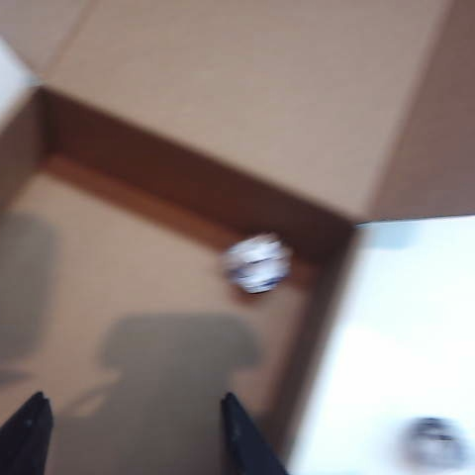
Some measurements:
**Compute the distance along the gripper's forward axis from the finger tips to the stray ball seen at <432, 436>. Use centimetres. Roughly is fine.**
approximately 9cm

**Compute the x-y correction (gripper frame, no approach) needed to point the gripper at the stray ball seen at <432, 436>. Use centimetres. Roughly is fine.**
14cm right, 14cm down

